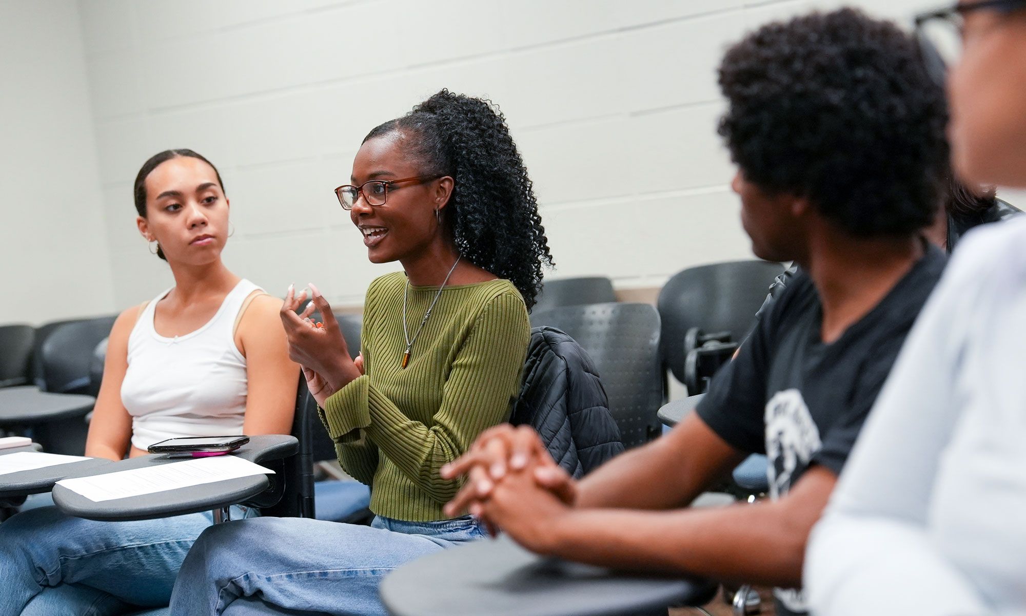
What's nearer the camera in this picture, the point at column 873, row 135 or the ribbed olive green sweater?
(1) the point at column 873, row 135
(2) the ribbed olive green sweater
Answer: 1
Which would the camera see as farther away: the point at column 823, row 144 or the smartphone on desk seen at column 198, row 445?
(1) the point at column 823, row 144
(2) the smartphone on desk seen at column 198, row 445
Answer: 2
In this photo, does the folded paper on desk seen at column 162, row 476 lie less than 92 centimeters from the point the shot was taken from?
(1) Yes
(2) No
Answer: 2
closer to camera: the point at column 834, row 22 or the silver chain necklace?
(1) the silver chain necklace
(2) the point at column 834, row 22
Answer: 2
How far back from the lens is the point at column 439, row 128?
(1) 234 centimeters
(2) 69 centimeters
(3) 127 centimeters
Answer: 1
